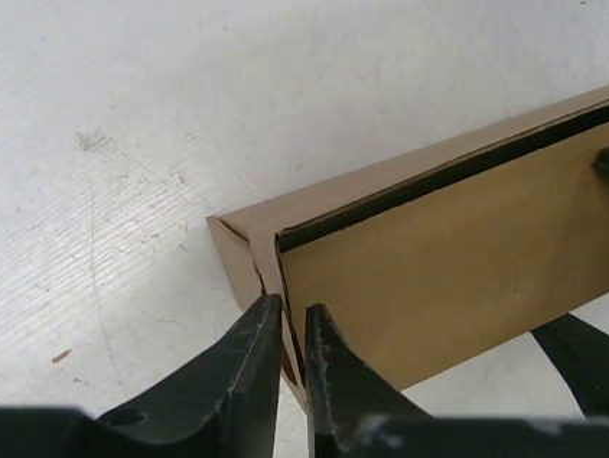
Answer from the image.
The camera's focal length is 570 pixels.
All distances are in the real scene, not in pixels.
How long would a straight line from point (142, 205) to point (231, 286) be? 74 mm
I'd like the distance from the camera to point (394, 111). 381 mm
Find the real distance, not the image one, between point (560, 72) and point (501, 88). 50 mm
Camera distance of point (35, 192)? 335 mm
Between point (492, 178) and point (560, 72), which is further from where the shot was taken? Point (560, 72)
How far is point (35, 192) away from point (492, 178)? 262 mm
